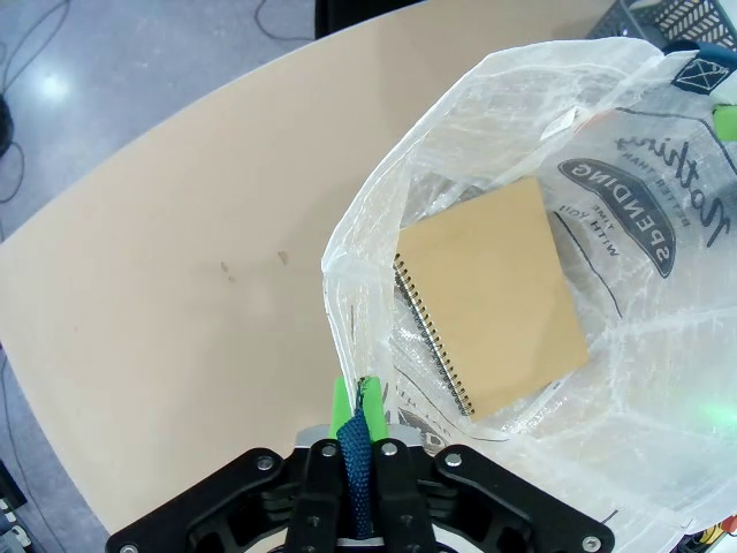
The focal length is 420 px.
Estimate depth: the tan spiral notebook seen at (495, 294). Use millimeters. 293
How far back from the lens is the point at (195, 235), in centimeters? 38.8
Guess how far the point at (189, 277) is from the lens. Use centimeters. 38.8
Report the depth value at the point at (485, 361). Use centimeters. 29.7
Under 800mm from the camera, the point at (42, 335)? Yes.
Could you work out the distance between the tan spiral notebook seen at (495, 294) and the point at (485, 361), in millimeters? 50
